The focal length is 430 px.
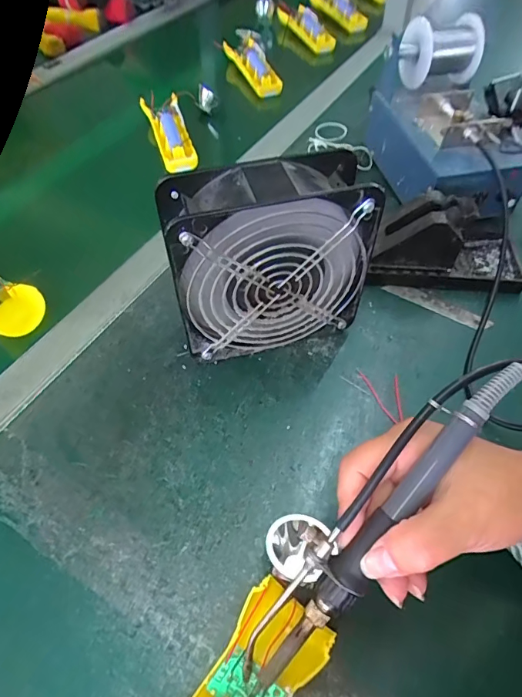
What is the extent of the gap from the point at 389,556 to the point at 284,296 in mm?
195

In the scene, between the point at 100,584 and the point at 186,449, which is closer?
the point at 100,584

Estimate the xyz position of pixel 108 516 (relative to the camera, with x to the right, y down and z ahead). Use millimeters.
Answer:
(-106, 117, 302)

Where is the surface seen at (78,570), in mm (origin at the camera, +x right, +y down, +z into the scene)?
(-118, 144, 282)

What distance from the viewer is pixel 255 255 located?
0.29 meters

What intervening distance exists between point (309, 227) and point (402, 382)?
0.538ft

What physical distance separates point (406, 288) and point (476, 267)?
0.08m

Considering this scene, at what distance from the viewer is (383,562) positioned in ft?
0.65

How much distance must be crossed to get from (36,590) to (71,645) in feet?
0.14

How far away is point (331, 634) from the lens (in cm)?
24.0

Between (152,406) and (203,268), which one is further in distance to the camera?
(152,406)

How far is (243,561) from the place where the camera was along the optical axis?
0.29 m

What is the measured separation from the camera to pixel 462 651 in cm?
25.5

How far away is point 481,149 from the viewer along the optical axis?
0.44m

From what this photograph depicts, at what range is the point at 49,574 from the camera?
28.1 centimetres

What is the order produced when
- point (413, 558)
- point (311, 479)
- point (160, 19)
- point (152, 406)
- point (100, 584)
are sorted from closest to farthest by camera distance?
point (413, 558), point (100, 584), point (311, 479), point (152, 406), point (160, 19)

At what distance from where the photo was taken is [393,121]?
19.73 inches

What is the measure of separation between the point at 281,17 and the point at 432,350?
32.05 inches

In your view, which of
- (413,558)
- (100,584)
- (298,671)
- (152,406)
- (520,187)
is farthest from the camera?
(520,187)

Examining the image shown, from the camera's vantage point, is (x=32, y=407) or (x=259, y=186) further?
(x=32, y=407)

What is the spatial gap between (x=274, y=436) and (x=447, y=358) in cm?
17.1

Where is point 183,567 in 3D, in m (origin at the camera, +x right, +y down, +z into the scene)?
(-0.051, 0.143, 0.284)

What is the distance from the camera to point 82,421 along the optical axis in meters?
0.34
